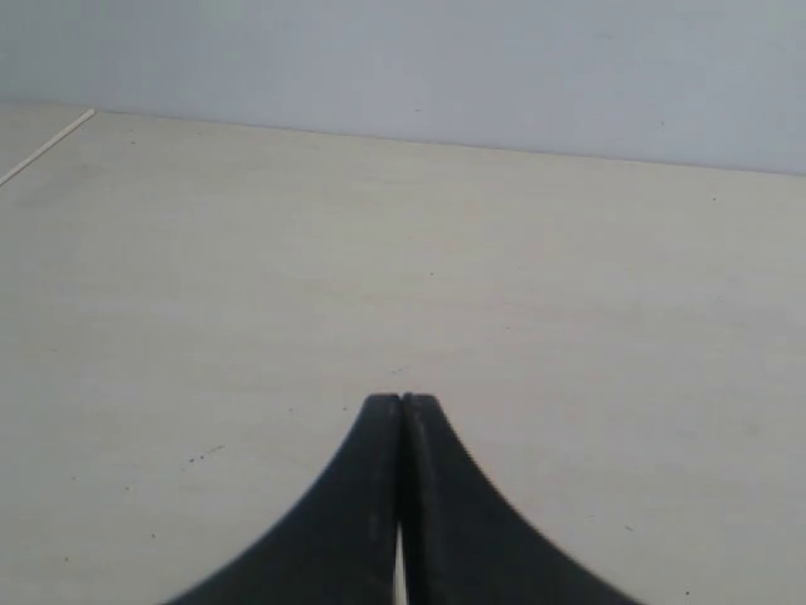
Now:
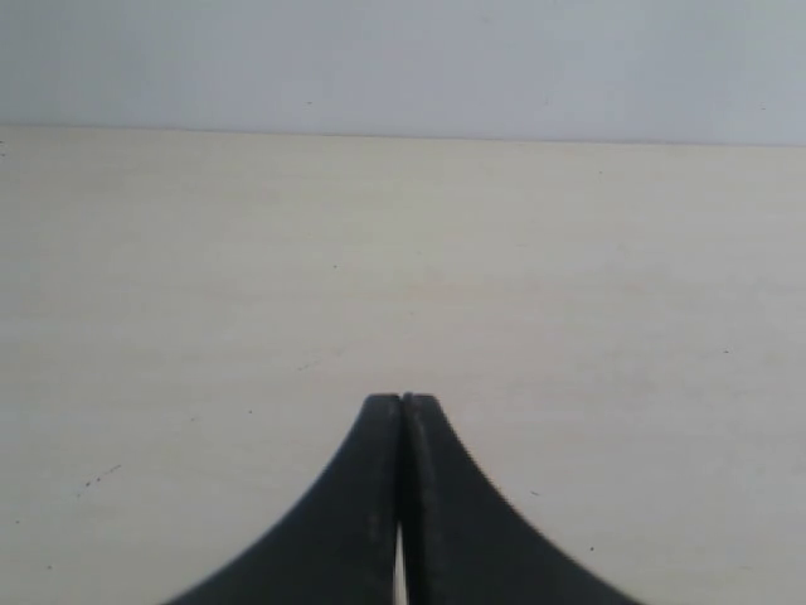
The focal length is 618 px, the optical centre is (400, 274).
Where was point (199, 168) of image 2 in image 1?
[306, 167]
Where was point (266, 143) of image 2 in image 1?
[369, 146]
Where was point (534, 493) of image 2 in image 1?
[628, 527]
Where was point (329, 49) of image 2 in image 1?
[440, 58]
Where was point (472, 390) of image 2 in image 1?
[566, 412]
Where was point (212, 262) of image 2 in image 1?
[314, 259]
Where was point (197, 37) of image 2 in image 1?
[315, 41]
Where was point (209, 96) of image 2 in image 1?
[320, 98]
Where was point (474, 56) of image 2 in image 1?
[586, 71]
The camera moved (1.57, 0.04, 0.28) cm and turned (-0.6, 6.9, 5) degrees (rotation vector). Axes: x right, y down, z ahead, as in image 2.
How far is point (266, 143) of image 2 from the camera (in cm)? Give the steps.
In image 1: (369, 146)
Lens distortion: small
Without the rotation = (369, 146) rotated by (0.6, -6.9, -5) degrees = (282, 144)
Parallax in x = 282 - 266 = 16 px
Pixels from centre = 282 - 400 = -118 px
Depth = (focal length * move right - pixels from centre * move ahead) / parallax = (618 * 1.57 - (-118) * 0.28) / 16 = (970.26 - (-33.04)) / 16 = 1003.3 / 16 = 62.7 cm
